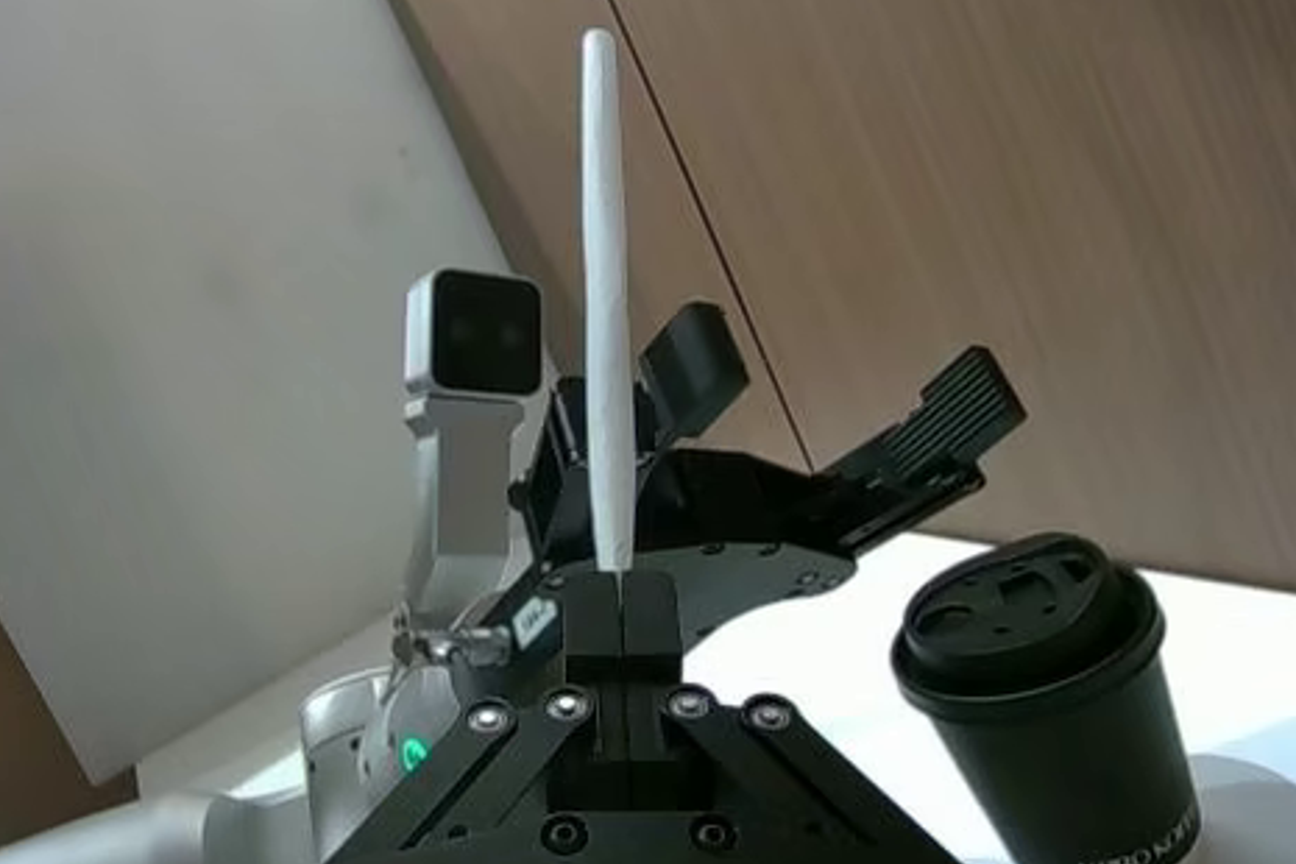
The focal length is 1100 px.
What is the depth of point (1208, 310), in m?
0.46
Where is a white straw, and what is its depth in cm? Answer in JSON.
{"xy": [608, 380], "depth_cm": 19.1}
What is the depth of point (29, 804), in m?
0.90
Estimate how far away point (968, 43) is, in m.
0.50
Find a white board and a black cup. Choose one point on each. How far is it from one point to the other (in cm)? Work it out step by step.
White board: at (107, 163), depth ≈ 90.1 cm
Black cup: at (1029, 645), depth ≈ 34.3 cm
Difference across the image ≈ 57.5 cm
Depth difference = 90.1 - 34.3 = 55.8 cm
Distance = √(difference across the image² + depth difference²) = √(57.5² + 55.8²) = 80.1 cm
